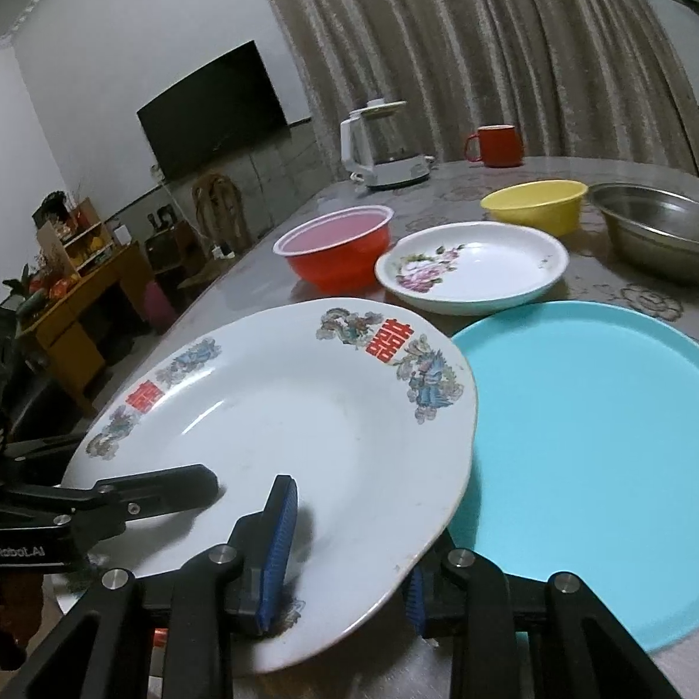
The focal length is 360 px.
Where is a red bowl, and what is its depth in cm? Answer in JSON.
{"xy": [335, 251], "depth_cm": 28.1}
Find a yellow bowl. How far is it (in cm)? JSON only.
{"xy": [534, 207], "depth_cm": 25.3}
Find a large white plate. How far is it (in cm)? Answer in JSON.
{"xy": [279, 416], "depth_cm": 17.3}
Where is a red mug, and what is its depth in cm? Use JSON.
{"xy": [493, 146], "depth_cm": 55.1}
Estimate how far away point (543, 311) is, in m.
0.204
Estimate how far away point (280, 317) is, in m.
0.199
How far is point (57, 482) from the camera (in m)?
0.150
